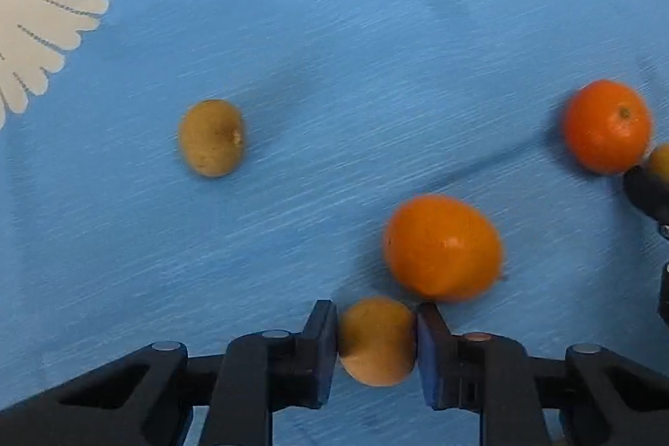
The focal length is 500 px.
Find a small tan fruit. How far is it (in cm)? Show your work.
Position in the image: (376, 342)
Endpoints: (377, 296), (377, 387)
Size in the image = 387 - 296 = 91 px
Physical size ≈ 2.7 cm
Distance = focal length * physical size / size in the image = 500 * 2.7 / 91 = 14.8 cm
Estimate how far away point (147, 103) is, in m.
0.203
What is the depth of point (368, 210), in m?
0.184
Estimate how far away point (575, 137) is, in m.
0.188
